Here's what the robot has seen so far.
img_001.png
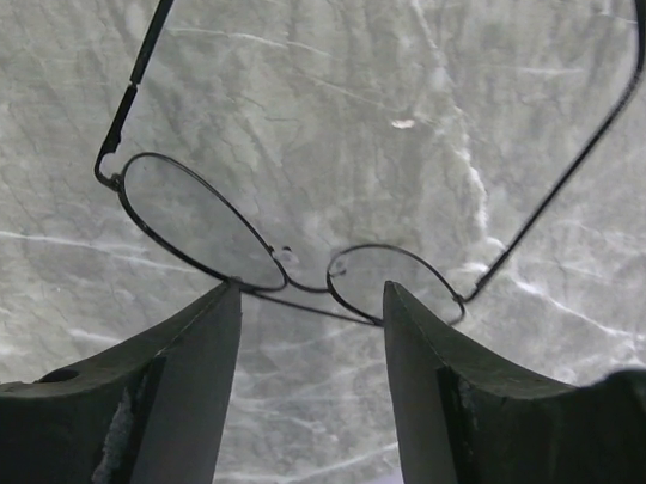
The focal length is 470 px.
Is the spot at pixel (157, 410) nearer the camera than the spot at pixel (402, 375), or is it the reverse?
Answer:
spot at pixel (157, 410)
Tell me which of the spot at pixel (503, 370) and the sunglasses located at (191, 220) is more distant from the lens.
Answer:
sunglasses located at (191, 220)
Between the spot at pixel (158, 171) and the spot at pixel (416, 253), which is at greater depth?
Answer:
spot at pixel (416, 253)
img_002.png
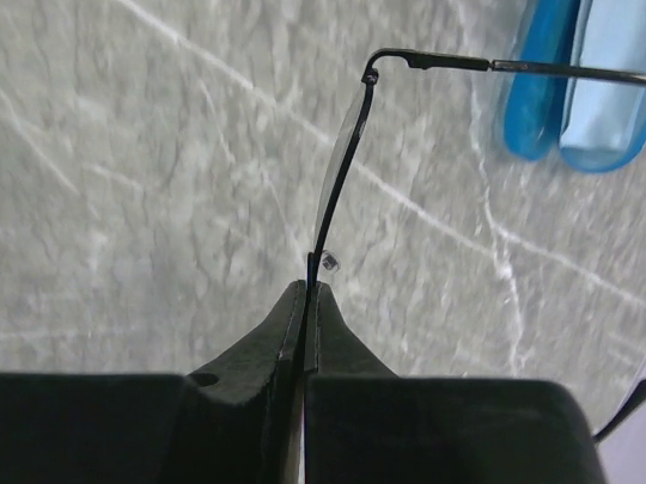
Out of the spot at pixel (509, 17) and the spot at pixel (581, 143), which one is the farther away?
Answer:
spot at pixel (581, 143)
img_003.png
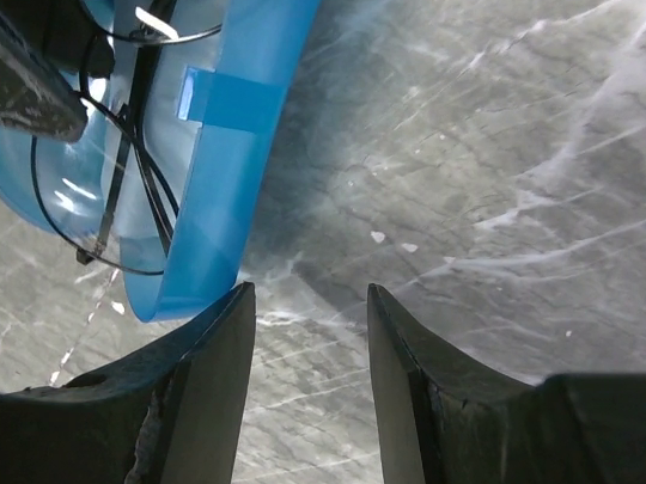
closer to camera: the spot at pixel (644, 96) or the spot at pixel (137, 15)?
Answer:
spot at pixel (644, 96)
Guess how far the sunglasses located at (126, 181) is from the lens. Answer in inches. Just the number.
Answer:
6.3
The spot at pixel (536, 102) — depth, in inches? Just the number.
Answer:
4.9
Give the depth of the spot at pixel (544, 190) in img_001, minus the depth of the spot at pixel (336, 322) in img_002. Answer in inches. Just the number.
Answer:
4.2
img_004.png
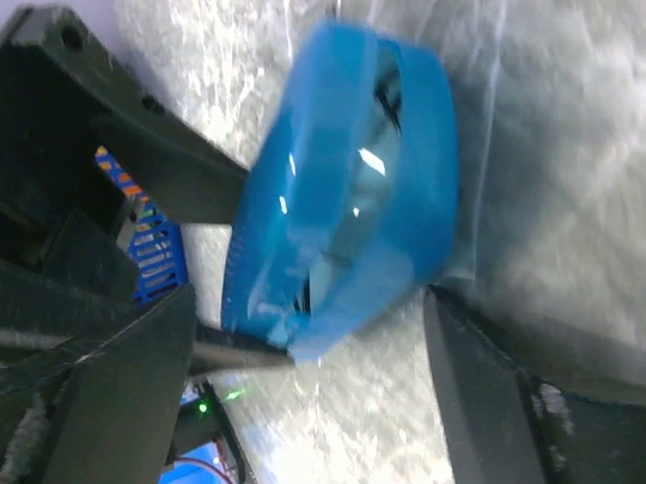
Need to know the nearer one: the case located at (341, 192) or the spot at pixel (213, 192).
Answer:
case located at (341, 192)
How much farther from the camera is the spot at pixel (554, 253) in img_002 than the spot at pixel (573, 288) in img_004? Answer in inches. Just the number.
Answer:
11.6
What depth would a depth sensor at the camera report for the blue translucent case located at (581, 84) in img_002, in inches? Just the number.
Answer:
12.3
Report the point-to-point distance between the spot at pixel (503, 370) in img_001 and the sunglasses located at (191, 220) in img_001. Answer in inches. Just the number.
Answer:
5.1
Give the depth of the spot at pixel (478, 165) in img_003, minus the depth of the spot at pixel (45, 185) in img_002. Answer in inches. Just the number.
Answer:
-3.7
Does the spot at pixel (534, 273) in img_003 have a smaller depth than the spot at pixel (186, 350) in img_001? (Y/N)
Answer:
N
